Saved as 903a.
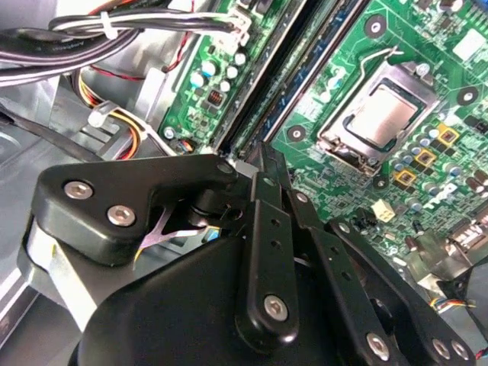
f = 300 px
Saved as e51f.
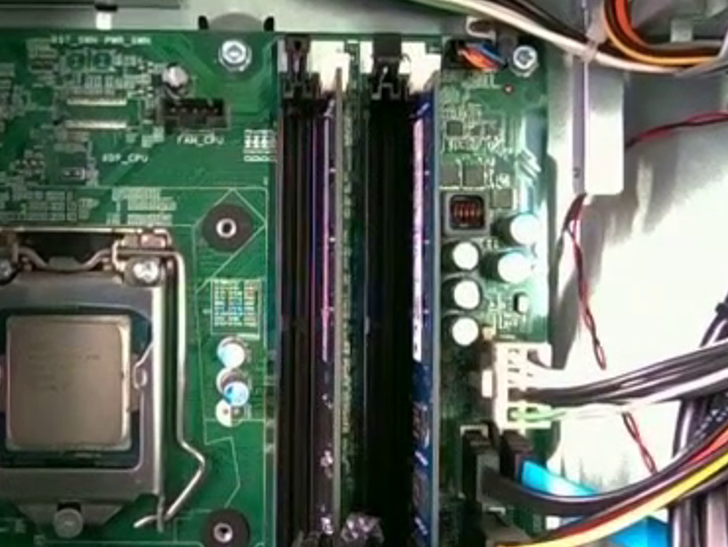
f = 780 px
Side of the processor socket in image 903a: right.
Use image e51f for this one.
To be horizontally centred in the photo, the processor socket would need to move right.
